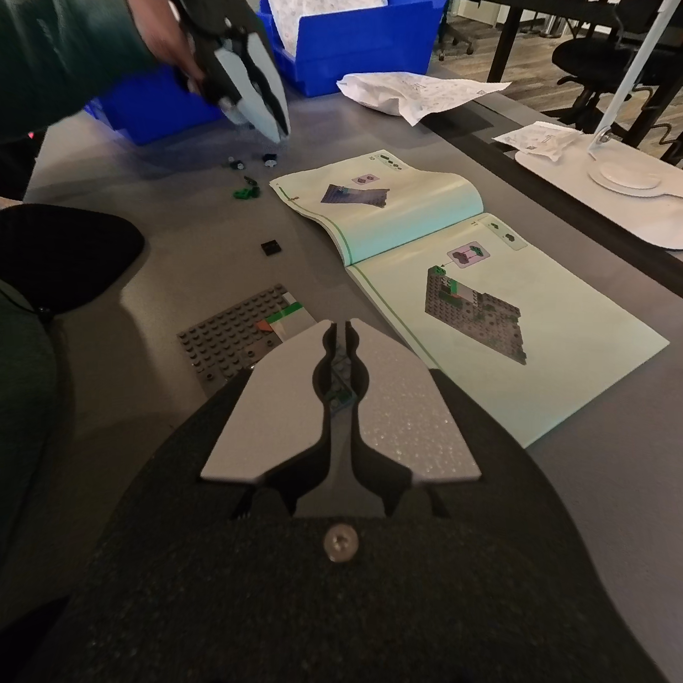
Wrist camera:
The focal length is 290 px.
front-most of the grey studded lego baseplate at 224,333, the surface at 520,159: The grey studded lego baseplate at 224,333.
viewer distance to the surface at 312,44: 18 in.
the grey studded lego baseplate at 224,333 to the surface at 19,517 straight line: 6 in.
more distant: the surface at 601,170 or the surface at 62,240: The surface at 601,170.
the surface at 654,594 vs the surface at 19,517 farther: The surface at 19,517.
3D distance between the surface at 312,44 and the surface at 62,240: 19 in.
3D dist the surface at 601,170 to the surface at 654,594: 17 in.
